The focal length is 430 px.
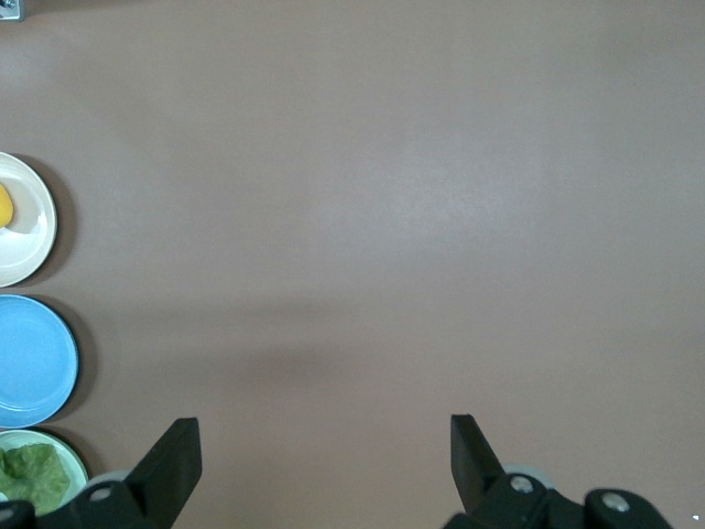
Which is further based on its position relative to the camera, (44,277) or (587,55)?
(44,277)

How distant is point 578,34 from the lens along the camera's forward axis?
0.592m

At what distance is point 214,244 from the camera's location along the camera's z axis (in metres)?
0.626

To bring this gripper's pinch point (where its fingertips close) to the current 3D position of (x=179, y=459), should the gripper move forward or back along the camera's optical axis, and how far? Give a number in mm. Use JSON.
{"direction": "back", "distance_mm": 33}

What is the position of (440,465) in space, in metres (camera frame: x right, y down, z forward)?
(0.127, 0.299, 0.636)

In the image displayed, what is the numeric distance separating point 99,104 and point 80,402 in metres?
0.450

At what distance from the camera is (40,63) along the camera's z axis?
0.617m

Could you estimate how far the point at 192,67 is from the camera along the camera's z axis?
2.006ft

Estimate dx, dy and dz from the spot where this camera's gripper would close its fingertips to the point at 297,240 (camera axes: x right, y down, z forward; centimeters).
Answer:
(-7.2, -9.7, 45.8)

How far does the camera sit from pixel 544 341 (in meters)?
0.620

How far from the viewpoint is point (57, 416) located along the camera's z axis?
648 mm

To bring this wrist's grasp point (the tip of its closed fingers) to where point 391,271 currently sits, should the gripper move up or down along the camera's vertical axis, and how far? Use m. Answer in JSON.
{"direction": "up", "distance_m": 0.052}

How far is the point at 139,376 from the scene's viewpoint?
2.102 ft

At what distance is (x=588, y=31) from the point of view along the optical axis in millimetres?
592

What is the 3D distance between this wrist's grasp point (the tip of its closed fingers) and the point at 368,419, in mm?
501

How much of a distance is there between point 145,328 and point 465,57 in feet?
2.005

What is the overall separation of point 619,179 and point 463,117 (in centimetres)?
24.0

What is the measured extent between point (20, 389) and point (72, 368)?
0.094 m

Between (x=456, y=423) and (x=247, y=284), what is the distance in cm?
52.7

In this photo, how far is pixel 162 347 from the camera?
637mm

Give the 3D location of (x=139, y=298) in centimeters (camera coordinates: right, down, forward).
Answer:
(-32.3, 4.8, 63.4)

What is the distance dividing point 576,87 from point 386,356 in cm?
47.0

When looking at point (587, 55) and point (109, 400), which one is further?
point (109, 400)

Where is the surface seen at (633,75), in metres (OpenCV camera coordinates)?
(0.392, -0.268, 0.593)
